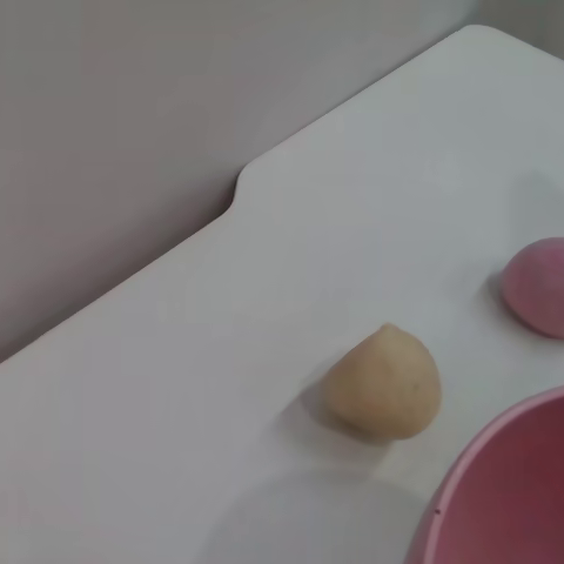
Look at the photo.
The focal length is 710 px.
Q: how wide would u say the beige ball @ (x=381, y=388) is
[millimeters]
A: 53
Q: Estimate, in the real 3D scene, the distance from the beige ball @ (x=381, y=388) to the small matte pink ball @ (x=554, y=282). [millimeters]
A: 154
Q: Pick the farther one: the small matte pink ball @ (x=554, y=282) or the beige ball @ (x=381, y=388).
A: small matte pink ball
